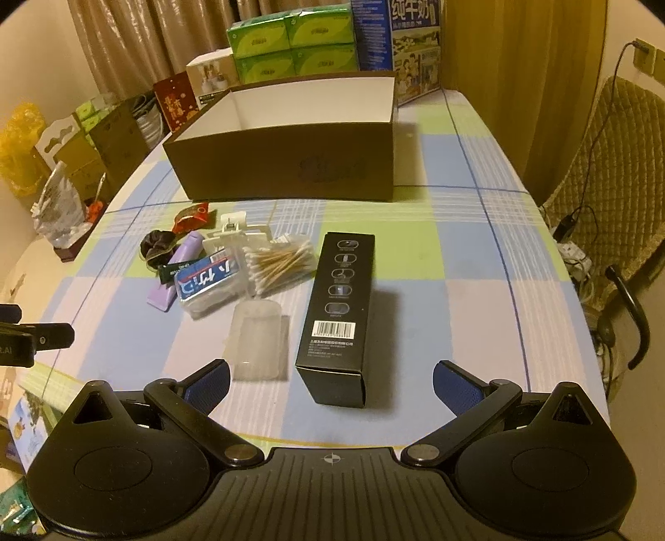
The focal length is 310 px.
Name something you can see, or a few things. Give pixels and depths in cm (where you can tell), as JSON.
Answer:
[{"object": "padded chair", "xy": [603, 175]}, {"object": "clear case", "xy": [258, 339]}, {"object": "black carton", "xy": [339, 316], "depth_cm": 21.3}, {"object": "brown box", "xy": [287, 167], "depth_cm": 39.0}, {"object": "blue pack", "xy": [208, 279], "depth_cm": 32.0}]

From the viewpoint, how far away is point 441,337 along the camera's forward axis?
0.278 m

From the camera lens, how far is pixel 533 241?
333 millimetres

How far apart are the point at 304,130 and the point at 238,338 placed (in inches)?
9.85

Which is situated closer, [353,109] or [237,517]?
[237,517]

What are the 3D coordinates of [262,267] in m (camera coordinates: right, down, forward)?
(-0.073, -0.022, 0.321)

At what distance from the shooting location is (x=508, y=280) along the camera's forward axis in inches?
12.00

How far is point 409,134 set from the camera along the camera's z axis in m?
0.517

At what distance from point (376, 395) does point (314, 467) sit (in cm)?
21.2

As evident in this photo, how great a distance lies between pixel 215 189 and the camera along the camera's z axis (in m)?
0.445

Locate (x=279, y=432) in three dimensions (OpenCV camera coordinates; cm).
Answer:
(-4.4, 12.2, 24.2)

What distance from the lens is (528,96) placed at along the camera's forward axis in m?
0.614

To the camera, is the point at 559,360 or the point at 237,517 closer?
the point at 237,517

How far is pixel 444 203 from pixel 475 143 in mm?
207

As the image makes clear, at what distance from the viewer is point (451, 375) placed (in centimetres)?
11.1

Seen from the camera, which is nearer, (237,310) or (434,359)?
(434,359)

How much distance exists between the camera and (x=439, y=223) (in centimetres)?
37.1

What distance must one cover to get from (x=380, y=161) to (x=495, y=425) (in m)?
0.347
